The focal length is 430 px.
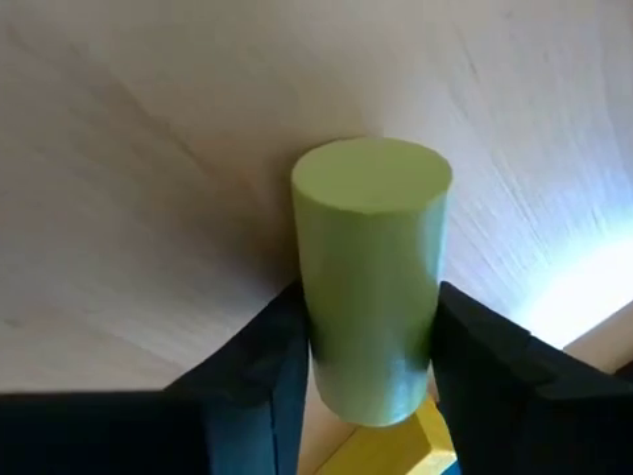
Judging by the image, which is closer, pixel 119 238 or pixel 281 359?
pixel 281 359

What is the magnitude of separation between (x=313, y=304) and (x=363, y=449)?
8.5cm

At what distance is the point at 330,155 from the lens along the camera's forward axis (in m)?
0.085

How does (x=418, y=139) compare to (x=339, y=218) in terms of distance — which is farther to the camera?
(x=418, y=139)

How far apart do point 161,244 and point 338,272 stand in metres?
0.041

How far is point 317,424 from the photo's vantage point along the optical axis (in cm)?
14.3

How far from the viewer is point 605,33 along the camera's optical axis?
0.301 ft

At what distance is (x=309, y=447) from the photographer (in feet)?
0.492

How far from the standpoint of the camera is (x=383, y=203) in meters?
0.070

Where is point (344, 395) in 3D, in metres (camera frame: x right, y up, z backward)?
(0.006, -0.036, -0.097)

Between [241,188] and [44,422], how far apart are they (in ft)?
0.203

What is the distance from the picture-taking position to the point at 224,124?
0.270 ft

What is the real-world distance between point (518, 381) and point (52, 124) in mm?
87

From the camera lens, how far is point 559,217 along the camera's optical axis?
0.392ft

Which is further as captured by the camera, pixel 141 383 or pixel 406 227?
pixel 141 383

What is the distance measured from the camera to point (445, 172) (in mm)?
77

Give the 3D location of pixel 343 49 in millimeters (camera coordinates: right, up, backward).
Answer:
(5, 35, -80)

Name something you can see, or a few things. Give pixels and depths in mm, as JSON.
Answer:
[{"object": "light-green cylinder block", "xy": [372, 269], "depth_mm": 76}]
